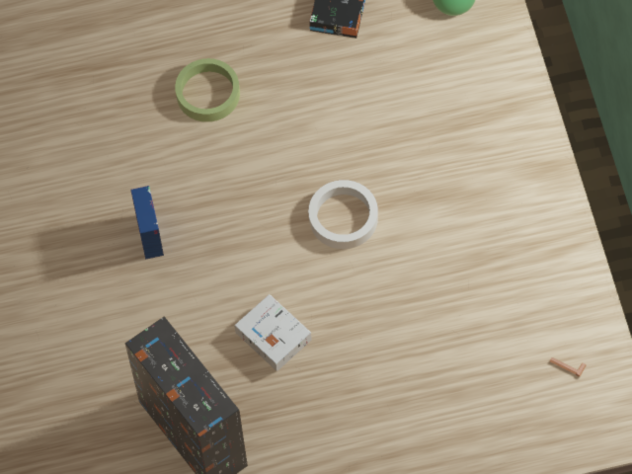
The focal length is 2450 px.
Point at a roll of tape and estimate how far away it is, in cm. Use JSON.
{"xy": [337, 191], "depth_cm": 349.3}
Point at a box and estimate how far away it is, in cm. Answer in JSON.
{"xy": [147, 222], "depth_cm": 339.9}
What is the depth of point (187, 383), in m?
3.162
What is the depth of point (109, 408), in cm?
337.0
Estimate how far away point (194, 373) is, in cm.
316.8
